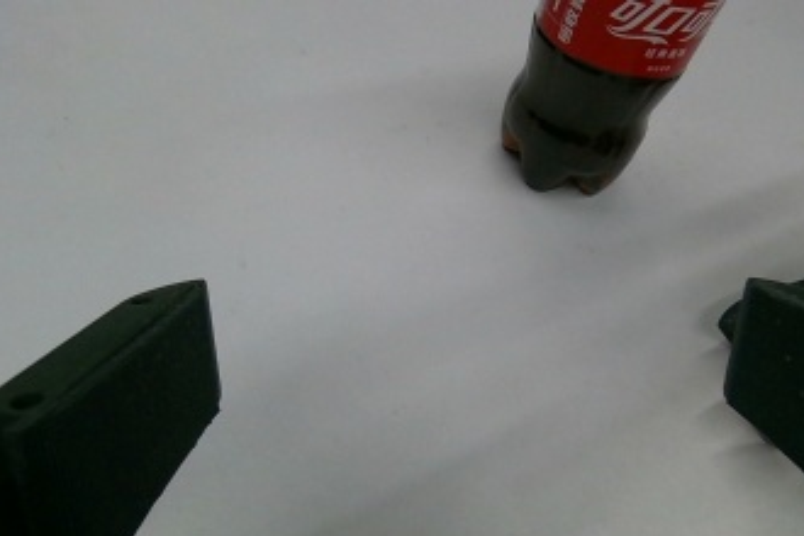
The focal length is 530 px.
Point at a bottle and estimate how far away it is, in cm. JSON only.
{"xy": [612, 47], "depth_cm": 18.0}
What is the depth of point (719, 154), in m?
0.28
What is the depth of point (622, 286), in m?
0.22
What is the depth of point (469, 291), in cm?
20.4
